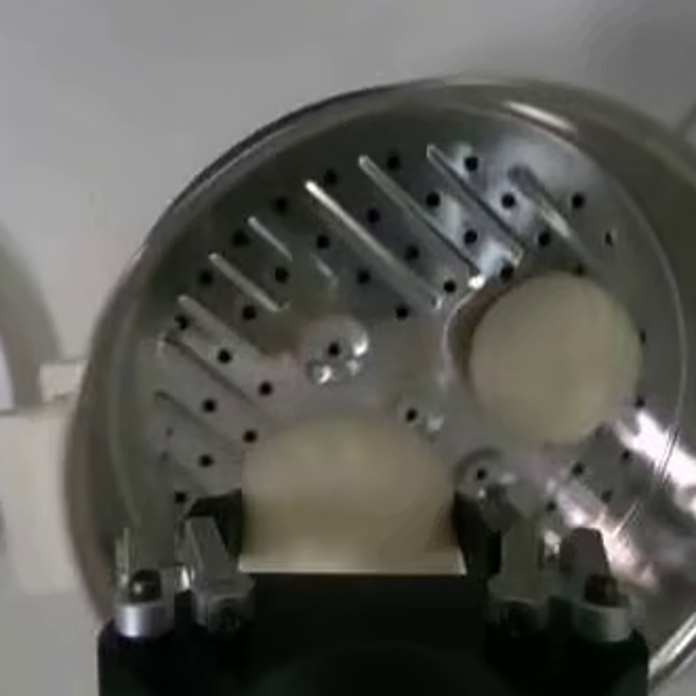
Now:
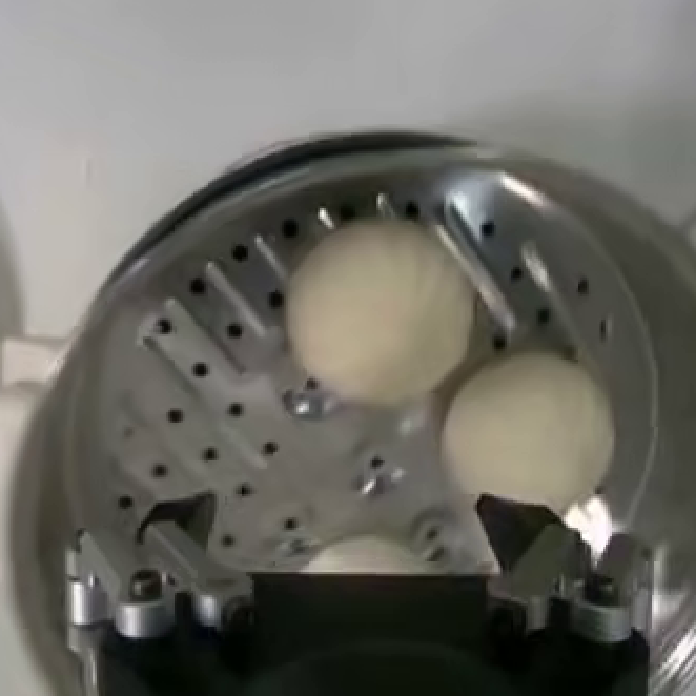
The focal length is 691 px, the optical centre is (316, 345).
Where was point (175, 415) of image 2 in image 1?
[209, 405]
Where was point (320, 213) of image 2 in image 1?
[307, 185]
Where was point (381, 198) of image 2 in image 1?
[363, 159]
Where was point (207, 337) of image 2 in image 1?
[224, 325]
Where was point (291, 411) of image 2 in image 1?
[317, 380]
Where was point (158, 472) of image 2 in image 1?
[204, 462]
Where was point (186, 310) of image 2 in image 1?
[199, 303]
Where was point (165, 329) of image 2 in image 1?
[182, 324]
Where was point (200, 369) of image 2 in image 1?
[224, 355]
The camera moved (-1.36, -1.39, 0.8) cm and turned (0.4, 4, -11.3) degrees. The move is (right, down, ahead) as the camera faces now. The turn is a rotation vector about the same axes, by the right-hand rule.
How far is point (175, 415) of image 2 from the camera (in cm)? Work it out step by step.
In image 1: (209, 405)
Lens distortion: small
Corrected for the turn = (209, 405) rotated by (-0.4, -4, 11.3) degrees = (149, 383)
Shift in y = 383 − 415 = -32 px
Pixels from centre = 383 − 345 = 38 px
Depth = (focal length × move down − pixels from centre × move ahead) ÷ shift = (691 × (-1.39) − 38 × 0.8) ÷ (-32) = (-960.49 − 30.4) ÷ (-32) = -990.89 ÷ (-32) = 31.0 cm
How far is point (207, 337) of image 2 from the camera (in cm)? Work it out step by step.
In image 1: (224, 325)
Lens distortion: small
Corrected for the turn = (224, 325) rotated by (-0.4, -4, 11.3) degrees = (180, 307)
Shift in y = 307 − 337 = -30 px
Pixels from centre = 307 − 345 = -38 px
Depth = (focal length × move down − pixels from centre × move ahead) ÷ shift = (691 × (-1.39) − (-38) × 0.8) ÷ (-30) = (-960.49 − (-30.4)) ÷ (-30) = -930.09 ÷ (-30) = 31.0 cm
